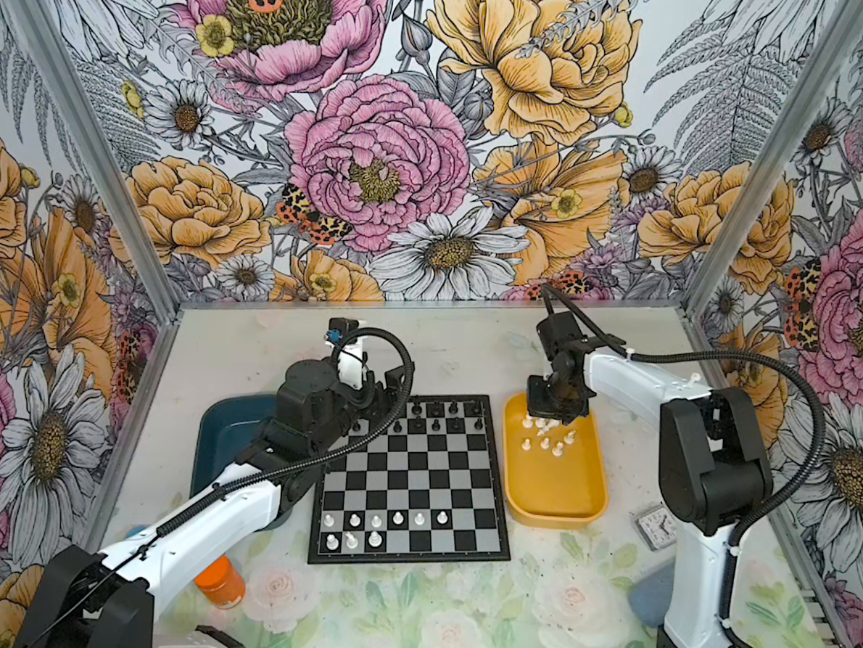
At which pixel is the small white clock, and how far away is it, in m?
(654, 526), 0.889 m
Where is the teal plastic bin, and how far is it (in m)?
(225, 425), 0.961 m
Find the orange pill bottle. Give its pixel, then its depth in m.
(220, 580), 0.758 m
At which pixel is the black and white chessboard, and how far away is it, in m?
(428, 490), 0.934 m
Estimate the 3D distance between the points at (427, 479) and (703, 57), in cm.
81.8
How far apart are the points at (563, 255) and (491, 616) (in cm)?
73.3
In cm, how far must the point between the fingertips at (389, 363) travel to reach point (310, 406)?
22.1
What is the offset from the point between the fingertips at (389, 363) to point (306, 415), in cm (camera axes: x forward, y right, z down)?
-20.2, -8.6, 5.5
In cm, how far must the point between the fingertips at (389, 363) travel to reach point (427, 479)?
24.5
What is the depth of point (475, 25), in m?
0.846
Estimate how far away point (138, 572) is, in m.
0.448
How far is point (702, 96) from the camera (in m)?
0.925
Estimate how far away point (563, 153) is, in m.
1.001
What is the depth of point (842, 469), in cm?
86.1
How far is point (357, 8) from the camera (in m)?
0.825
